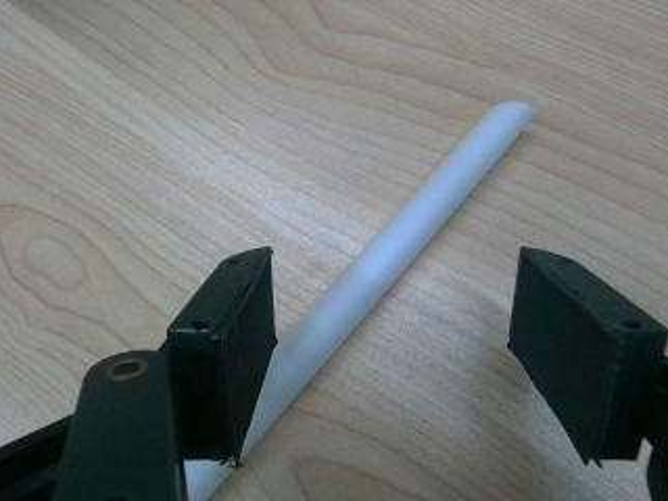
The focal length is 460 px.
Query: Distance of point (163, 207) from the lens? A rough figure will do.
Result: 14 cm.
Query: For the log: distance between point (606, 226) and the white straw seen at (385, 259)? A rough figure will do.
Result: 6 cm.
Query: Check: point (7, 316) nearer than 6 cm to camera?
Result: No.
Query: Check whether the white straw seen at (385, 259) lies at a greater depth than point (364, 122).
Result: No.
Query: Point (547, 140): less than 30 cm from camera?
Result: Yes.
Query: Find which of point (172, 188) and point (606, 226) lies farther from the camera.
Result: Point (172, 188).
